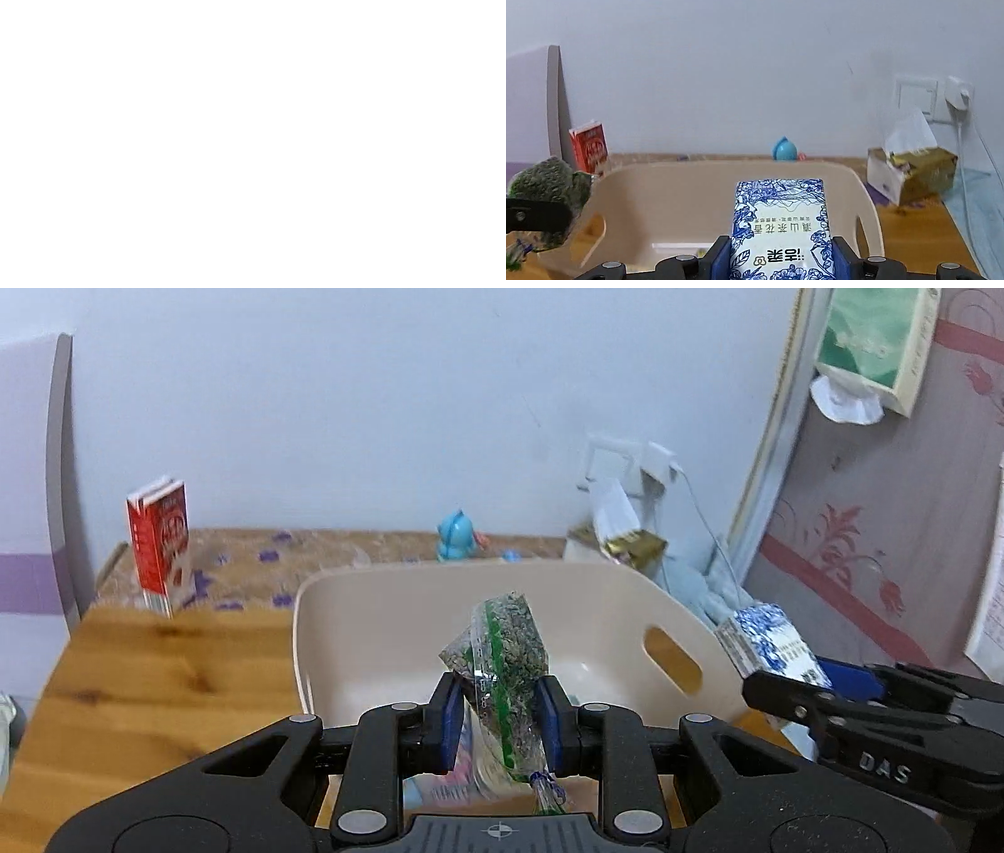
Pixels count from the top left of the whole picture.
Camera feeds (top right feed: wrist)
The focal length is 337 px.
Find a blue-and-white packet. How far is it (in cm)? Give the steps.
Position in the image: (781, 233)
Opposite edges: (731, 241), (830, 240)
Size in the image = √((830 - 731)² + (241 - 240)²) = 99 px
Physical size ≈ 4.1 cm
Distance from the camera = focal length · physical size / size in the image = 337 · 4.1 / 99 = 14.0 cm
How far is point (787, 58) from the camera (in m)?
0.63
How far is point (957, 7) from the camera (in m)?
0.54
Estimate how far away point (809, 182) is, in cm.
15.8
